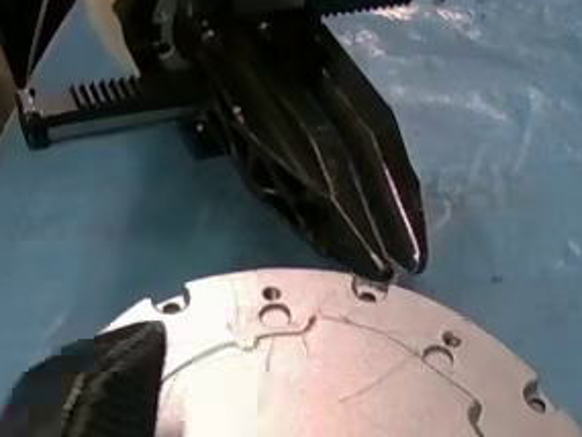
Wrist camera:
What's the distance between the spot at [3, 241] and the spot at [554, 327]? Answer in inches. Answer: ~6.9in
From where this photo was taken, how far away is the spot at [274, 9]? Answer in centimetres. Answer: ~20.2cm
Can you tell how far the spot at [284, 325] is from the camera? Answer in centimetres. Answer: ~11.2cm
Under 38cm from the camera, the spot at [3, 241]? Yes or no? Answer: yes
